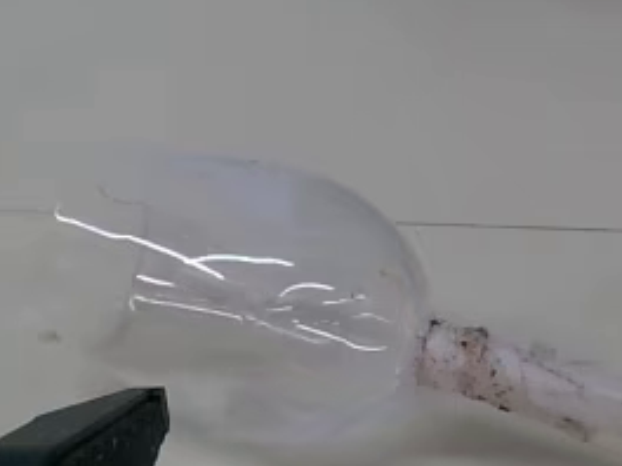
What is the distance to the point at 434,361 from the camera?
233 millimetres

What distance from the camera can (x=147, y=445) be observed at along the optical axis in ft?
0.32

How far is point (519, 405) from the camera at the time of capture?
0.742ft

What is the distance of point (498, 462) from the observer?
0.23 meters

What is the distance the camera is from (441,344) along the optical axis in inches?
9.15

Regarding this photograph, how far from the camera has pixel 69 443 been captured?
3.10 inches

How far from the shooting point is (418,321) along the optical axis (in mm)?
237
